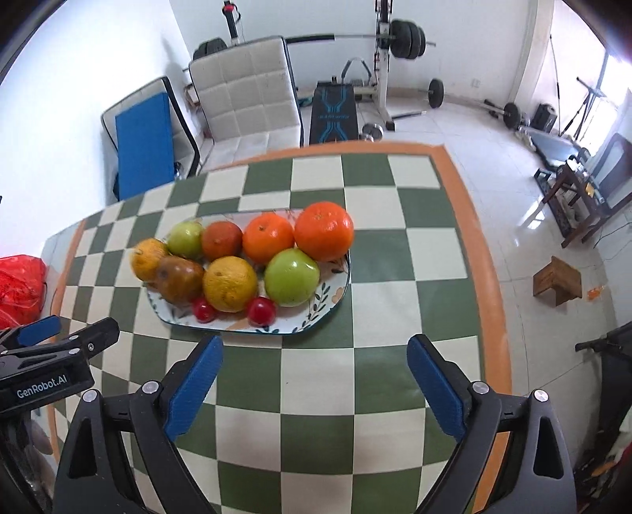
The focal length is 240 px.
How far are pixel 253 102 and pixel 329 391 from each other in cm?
101.2

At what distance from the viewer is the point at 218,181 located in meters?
0.39

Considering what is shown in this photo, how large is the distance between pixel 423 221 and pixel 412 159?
130mm

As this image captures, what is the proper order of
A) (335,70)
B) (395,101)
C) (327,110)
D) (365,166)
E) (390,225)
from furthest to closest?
(395,101), (335,70), (327,110), (365,166), (390,225)

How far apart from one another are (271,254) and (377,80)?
1.92 meters

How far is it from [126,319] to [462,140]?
2091mm

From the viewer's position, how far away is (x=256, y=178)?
1.237 feet

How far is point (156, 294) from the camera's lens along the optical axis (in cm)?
28.4

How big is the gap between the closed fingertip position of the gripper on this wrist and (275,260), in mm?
130

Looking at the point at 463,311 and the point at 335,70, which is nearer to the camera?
the point at 463,311

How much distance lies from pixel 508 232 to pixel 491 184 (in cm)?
38.0

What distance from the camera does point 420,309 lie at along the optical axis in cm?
26.4

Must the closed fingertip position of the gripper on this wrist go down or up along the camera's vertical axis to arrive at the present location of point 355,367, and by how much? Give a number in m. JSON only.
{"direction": "down", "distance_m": 0.072}

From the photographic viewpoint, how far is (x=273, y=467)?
0.20 m

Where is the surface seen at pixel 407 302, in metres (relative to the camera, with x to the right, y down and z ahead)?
(0.111, 0.040, 0.270)

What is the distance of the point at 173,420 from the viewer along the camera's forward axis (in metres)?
0.06

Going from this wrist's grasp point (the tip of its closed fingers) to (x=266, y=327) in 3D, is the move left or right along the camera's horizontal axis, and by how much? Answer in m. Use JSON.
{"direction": "left", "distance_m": 0.051}

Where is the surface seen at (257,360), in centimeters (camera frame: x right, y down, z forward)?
(-6.5, 10.6, 26.0)

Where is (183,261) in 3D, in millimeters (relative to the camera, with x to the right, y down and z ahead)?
(-148, -8, 249)

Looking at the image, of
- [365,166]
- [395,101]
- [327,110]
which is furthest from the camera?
[395,101]

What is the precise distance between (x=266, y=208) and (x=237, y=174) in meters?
0.11

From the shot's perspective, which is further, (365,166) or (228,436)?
(365,166)

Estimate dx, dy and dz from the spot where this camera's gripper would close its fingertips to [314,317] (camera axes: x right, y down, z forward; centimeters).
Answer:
(-0.1, 1.5, 12.1)

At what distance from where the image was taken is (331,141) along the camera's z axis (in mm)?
1266

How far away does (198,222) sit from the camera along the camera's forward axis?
0.32 metres

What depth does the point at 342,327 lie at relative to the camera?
267 mm

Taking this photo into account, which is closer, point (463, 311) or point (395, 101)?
point (463, 311)
